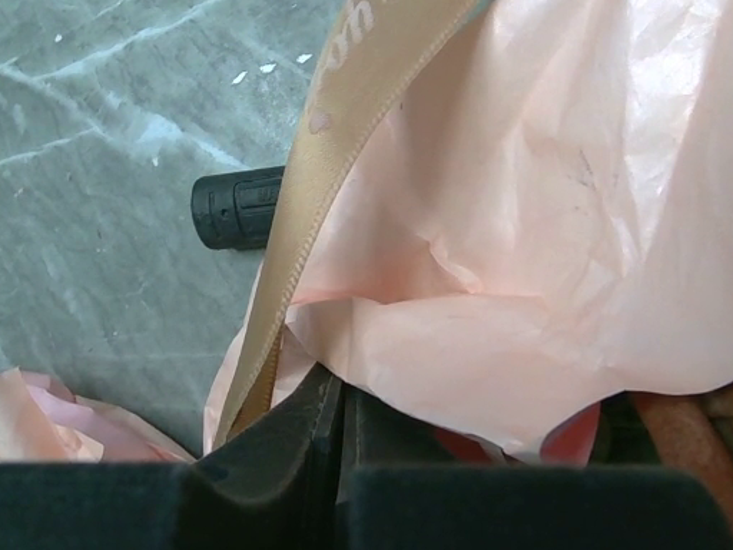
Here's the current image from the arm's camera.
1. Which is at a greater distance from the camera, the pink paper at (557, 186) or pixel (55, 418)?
pixel (55, 418)
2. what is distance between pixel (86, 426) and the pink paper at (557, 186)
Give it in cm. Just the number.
15.2
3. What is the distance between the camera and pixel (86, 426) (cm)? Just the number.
18.3
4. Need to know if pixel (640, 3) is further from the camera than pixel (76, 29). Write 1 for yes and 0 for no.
0
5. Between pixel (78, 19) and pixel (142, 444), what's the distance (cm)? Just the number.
12.5
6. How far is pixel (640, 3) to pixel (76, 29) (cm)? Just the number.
15.9
